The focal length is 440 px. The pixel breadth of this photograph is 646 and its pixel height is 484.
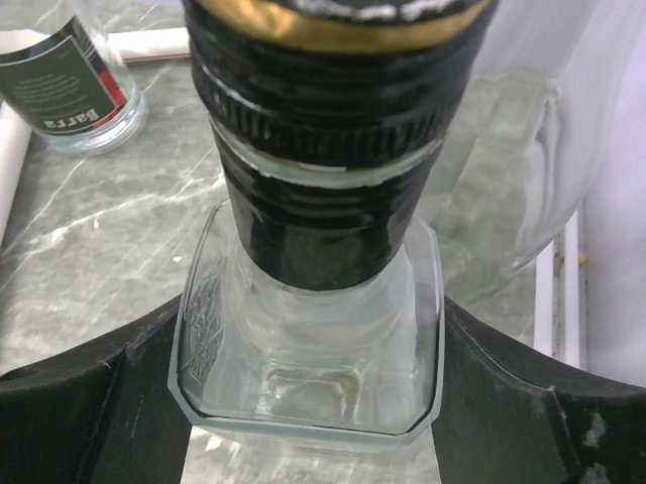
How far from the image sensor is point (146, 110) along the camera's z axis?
395 millimetres

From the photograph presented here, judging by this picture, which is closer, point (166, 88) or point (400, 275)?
point (400, 275)

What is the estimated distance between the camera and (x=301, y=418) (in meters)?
0.098

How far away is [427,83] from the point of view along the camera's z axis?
5.5 centimetres

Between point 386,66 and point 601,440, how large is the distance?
0.049 m

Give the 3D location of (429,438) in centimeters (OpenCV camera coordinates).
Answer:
(6.7, 12.4, 27.4)

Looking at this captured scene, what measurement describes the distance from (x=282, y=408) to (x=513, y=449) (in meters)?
0.052

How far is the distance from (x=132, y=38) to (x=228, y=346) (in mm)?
408

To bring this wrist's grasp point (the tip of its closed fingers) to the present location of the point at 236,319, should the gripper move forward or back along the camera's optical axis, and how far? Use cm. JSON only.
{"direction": "back", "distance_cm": 4.4}

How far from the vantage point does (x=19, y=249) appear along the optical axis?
1.131 ft

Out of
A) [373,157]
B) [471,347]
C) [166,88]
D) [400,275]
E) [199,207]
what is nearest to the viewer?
[373,157]

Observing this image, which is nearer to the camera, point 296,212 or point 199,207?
point 296,212

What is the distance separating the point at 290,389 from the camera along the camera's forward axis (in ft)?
0.328

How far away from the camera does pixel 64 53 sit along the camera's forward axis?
11.58 inches

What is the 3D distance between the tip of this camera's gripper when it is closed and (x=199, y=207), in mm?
230

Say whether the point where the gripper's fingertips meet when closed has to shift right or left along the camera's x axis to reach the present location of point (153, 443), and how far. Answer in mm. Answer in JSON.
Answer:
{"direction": "left", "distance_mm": 34}

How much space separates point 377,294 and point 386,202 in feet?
0.121

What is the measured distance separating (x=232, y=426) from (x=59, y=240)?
31.4 cm

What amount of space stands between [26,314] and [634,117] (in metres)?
0.480

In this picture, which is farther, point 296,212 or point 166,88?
point 166,88

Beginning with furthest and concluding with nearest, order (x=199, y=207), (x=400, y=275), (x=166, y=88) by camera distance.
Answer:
(x=166, y=88) > (x=199, y=207) > (x=400, y=275)

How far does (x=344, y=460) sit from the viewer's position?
27.2 centimetres

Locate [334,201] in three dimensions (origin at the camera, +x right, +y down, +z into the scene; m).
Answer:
(0.002, -0.006, 0.069)

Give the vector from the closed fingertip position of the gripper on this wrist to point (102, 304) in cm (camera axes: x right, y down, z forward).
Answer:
(-15.9, 2.7, 17.3)

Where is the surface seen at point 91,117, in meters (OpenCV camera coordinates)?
(-0.179, -0.097, 0.339)

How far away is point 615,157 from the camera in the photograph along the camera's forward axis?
0.347 metres

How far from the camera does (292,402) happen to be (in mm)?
99
